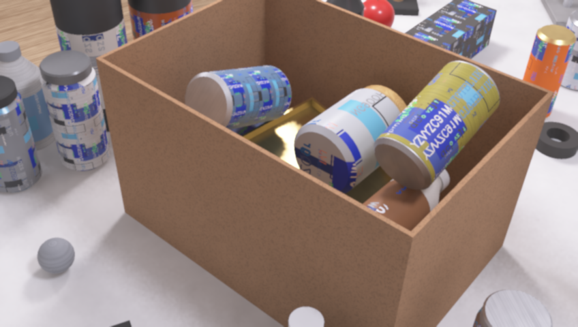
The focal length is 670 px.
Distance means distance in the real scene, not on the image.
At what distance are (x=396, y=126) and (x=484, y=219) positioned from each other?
0.449 feet

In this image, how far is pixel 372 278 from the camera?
55.8 cm

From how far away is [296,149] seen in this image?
715mm

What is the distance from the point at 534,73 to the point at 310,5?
36.0cm

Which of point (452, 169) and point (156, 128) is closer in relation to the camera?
point (156, 128)

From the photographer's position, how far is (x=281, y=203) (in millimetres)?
591

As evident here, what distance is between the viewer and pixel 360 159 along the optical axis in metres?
0.680

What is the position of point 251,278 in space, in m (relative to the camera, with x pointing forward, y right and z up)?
(0.696, -0.039, -0.121)

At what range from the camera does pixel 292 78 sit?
0.890 meters

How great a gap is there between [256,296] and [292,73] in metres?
0.317

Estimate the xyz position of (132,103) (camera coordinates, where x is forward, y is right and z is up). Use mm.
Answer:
(678, -159, 61)

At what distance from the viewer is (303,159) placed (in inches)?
28.19

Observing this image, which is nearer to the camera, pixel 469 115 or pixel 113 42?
pixel 469 115

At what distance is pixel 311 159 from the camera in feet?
2.320

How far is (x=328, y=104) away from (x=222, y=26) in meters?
0.170

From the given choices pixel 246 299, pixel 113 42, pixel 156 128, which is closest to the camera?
pixel 156 128

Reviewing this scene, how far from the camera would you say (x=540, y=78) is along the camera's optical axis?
945 millimetres

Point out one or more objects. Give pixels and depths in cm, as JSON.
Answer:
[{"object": "can", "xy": [240, 95], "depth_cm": 71.0}, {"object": "jar", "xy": [347, 137], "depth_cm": 67.5}, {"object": "ball", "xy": [56, 255], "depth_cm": 72.3}]
